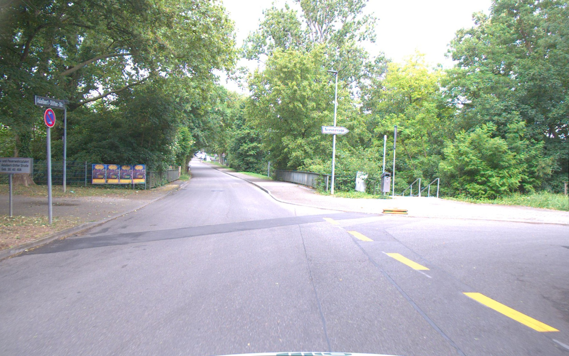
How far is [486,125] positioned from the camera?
27426 mm

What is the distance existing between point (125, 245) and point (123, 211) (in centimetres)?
662

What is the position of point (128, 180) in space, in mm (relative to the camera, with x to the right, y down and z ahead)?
(-8974, 269, 26780)

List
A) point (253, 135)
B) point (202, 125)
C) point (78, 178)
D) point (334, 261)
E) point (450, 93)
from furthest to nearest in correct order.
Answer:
point (253, 135), point (202, 125), point (450, 93), point (78, 178), point (334, 261)

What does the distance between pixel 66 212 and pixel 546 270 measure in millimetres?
13212

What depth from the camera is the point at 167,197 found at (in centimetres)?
2320

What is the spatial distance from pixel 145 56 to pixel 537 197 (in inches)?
758

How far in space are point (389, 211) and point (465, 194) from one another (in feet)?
40.6

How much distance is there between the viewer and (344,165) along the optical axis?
1050 inches

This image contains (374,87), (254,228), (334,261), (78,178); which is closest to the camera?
(334,261)

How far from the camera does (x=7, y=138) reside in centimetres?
2627

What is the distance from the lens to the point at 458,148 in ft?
91.3

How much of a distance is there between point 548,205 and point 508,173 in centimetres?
595

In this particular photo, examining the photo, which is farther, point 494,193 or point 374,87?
point 374,87

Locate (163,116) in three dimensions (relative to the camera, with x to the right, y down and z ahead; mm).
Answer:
(-7008, -3120, 26594)

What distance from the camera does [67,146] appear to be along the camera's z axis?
1034 inches

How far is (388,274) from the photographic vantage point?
7.15m

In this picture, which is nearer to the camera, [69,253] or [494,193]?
[69,253]

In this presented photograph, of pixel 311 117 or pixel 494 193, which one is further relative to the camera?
pixel 311 117

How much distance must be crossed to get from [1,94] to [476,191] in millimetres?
23417

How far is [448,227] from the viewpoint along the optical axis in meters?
13.0

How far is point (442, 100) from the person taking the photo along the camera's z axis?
33.5 meters

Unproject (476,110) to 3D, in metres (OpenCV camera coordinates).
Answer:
(12.29, -4.05, 31.33)
